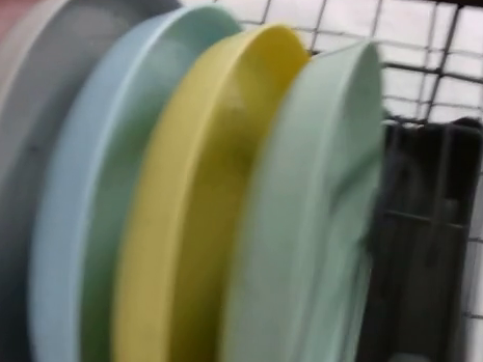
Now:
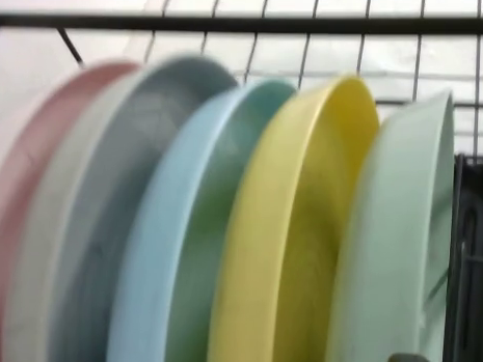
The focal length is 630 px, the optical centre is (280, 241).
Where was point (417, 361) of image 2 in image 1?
on the gripper
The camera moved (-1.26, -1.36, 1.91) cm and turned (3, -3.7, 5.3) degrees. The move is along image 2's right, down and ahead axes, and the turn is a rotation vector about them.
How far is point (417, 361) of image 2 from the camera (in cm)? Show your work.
Match in image 1: it moves with the camera, so can't triangulate
Depth: about 10.9 cm
